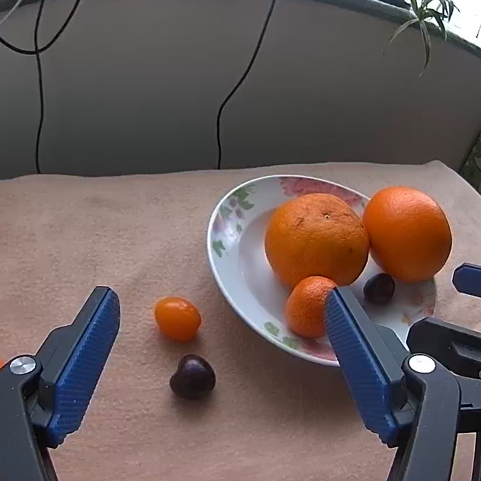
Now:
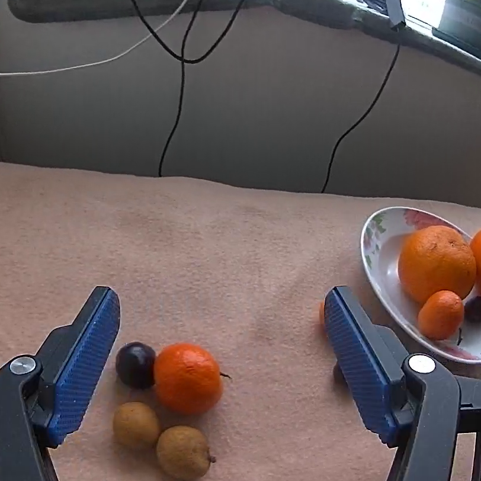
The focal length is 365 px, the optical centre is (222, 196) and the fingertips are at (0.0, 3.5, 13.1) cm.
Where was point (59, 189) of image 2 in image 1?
out of view
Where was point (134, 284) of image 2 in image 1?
out of view
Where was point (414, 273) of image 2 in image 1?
[278, 256]
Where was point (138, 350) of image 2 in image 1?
out of view
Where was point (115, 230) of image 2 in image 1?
out of view
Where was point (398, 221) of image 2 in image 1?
[274, 193]
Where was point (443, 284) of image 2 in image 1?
[313, 267]
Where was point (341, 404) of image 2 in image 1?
[183, 422]
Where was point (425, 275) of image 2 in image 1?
[291, 258]
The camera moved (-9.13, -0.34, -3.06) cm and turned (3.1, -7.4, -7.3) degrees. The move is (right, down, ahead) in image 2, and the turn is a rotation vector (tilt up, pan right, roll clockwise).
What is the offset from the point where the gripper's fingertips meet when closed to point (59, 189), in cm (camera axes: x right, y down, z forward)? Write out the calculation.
Match in image 1: out of view, so can't triangulate
Estimated depth ≈ 29.7 cm
Right of the camera ≈ -14.2 cm
Down from the camera ≈ -0.7 cm
From the fingertips = (right, down, depth) - fingertips = (-14.2, -0.7, 29.7) - (0.0, 3.5, 13.1) = (-14.2, -4.2, 16.6) cm
Would closing now pinch that exact spot? no
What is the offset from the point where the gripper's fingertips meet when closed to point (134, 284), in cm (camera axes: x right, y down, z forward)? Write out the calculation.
Match in image 1: out of view, so can't triangulate
Estimated depth ≈ 24.1 cm
Right of the camera ≈ -6.0 cm
Down from the camera ≈ 6.0 cm
From the fingertips = (right, down, depth) - fingertips = (-6.0, 6.0, 24.1) - (0.0, 3.5, 13.1) = (-6.0, 2.5, 11.0) cm
Would closing now pinch that exact spot? no
